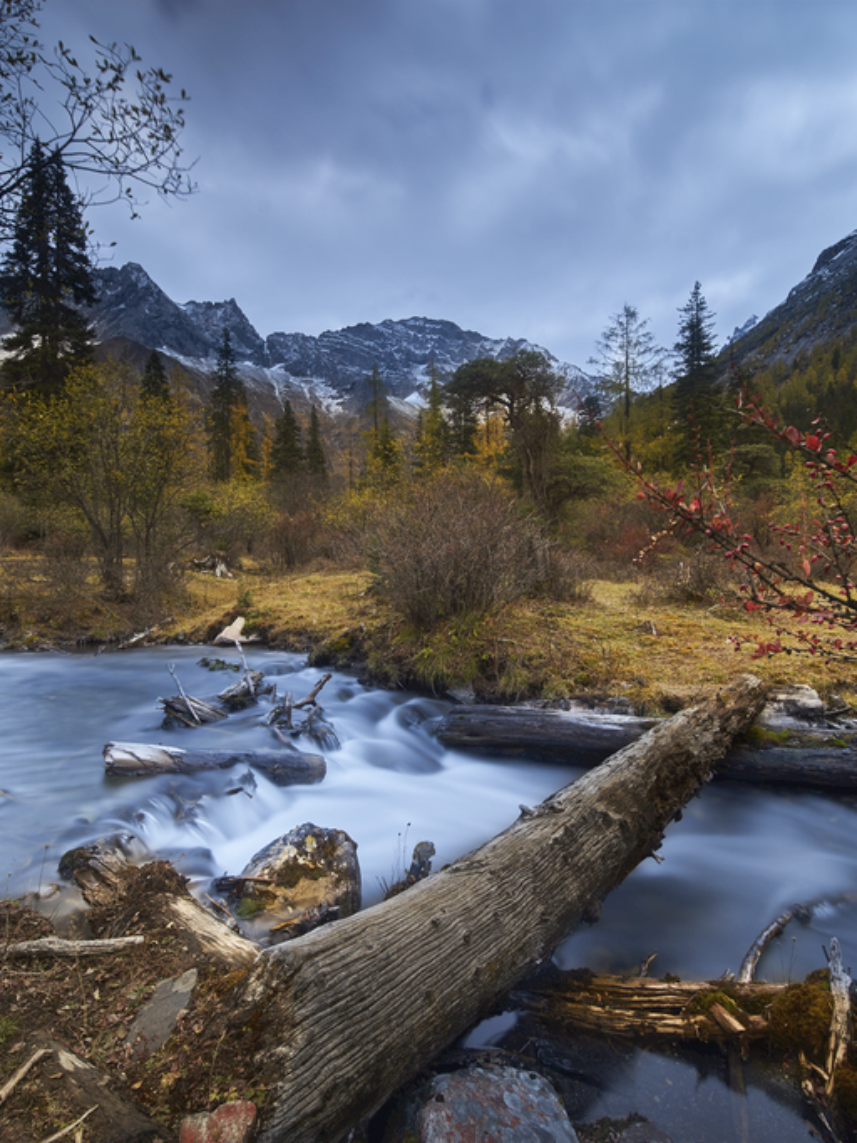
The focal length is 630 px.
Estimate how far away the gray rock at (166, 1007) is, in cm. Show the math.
Endpoints: (190, 968), (140, 1056)
Real size ≈ 35.7 cm
Apparent size = √((190 − 140)² + (1056 − 968)²) = 101 px
Depth = focal length × real size / apparent size = 630 × 35.7 / 101 = 222.7 cm
